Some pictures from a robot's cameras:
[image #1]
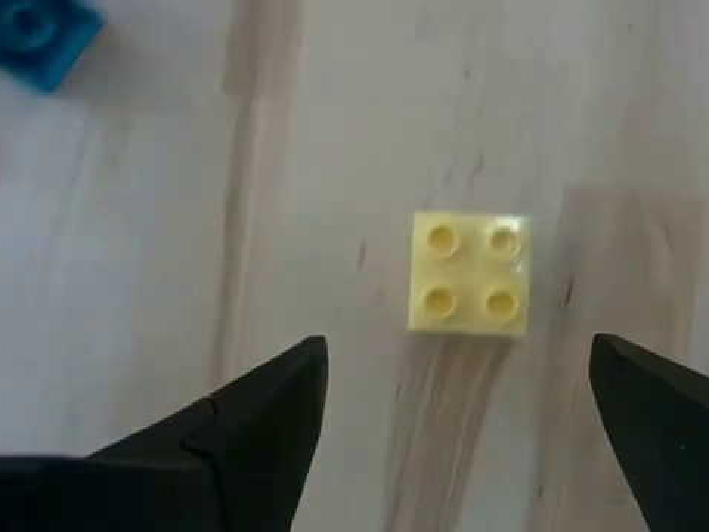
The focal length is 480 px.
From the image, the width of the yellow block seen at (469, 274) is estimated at 3.1 cm.
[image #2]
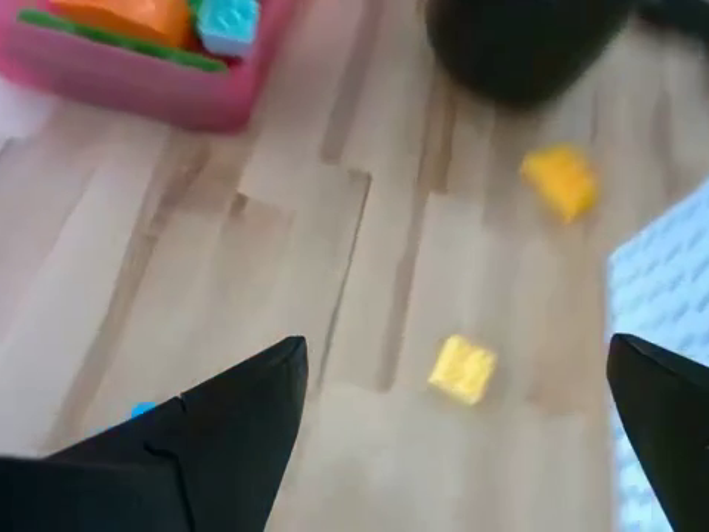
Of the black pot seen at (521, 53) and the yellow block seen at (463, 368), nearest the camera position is the yellow block.
